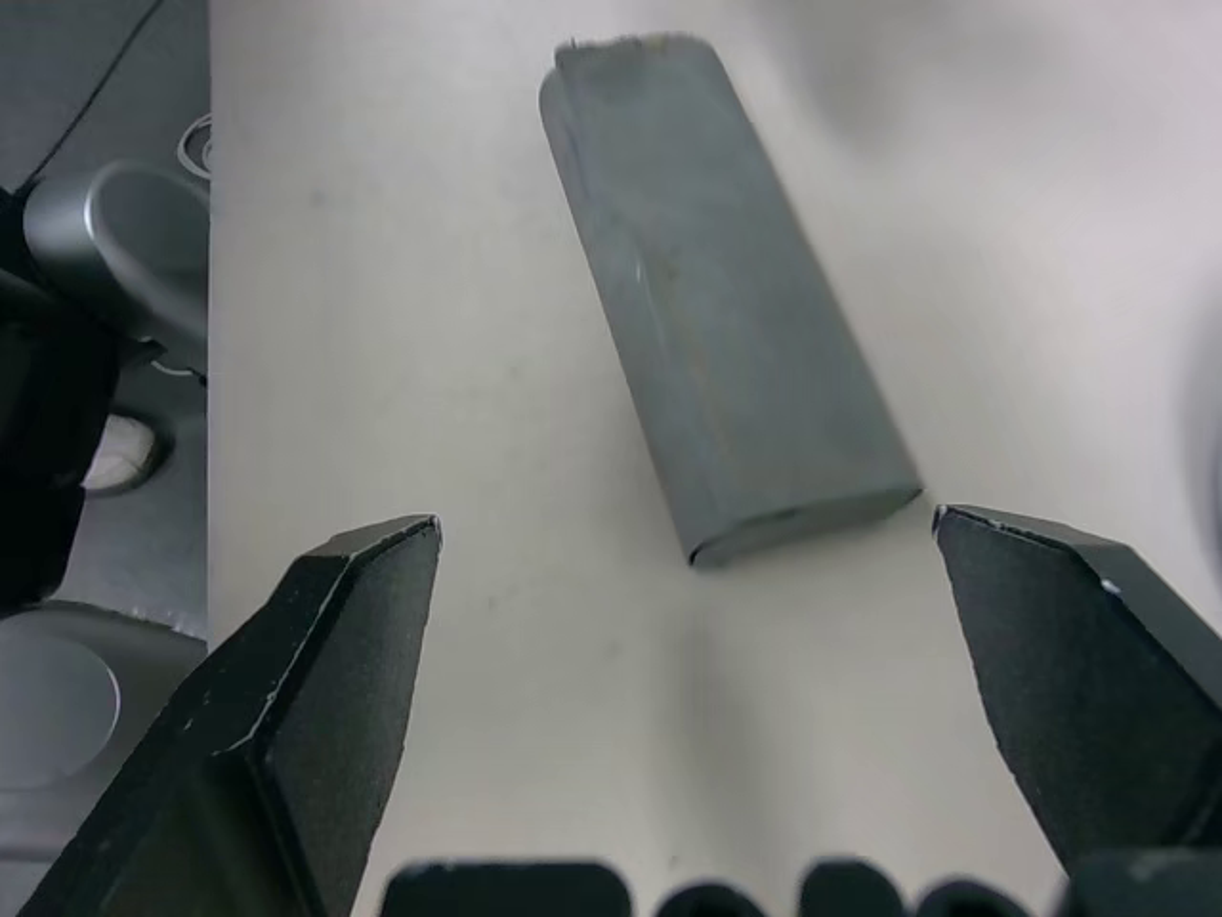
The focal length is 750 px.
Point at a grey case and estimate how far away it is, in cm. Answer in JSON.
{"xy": [770, 430], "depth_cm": 16.9}
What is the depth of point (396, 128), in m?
0.235
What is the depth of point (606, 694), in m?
0.164
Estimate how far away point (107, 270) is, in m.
0.341
